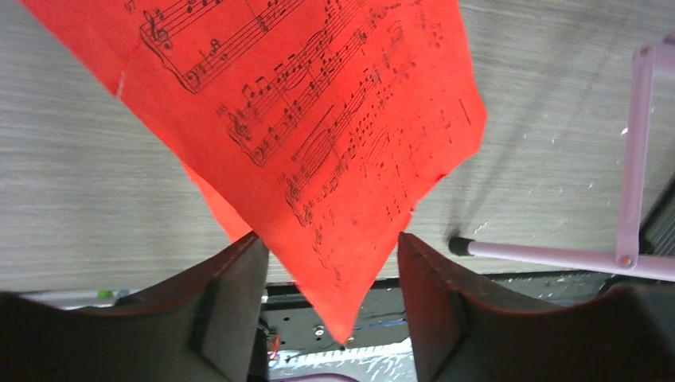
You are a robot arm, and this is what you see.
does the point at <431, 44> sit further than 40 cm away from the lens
No
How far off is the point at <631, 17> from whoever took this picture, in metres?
0.263 m
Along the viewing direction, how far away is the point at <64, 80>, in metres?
0.198 m
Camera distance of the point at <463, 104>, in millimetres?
267 mm
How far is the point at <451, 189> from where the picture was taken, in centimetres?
31.9 cm
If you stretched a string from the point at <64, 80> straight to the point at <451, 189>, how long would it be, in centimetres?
29.8 cm
